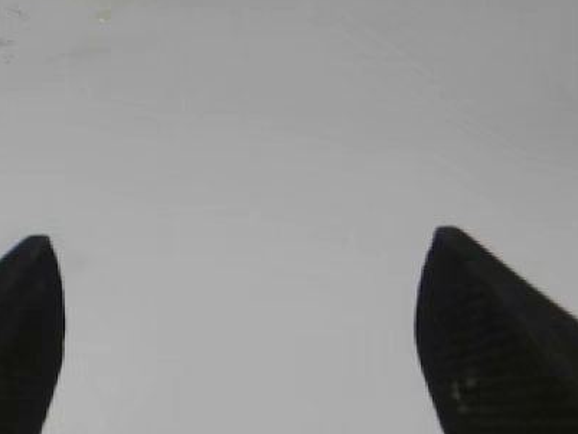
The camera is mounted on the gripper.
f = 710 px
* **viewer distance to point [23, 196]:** 34.7 cm.
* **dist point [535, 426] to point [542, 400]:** 0.4 cm.
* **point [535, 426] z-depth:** 8.6 cm.
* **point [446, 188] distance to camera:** 36.4 cm.
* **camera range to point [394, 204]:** 35.7 cm.
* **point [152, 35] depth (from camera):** 41.1 cm.
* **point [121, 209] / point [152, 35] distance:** 12.3 cm.
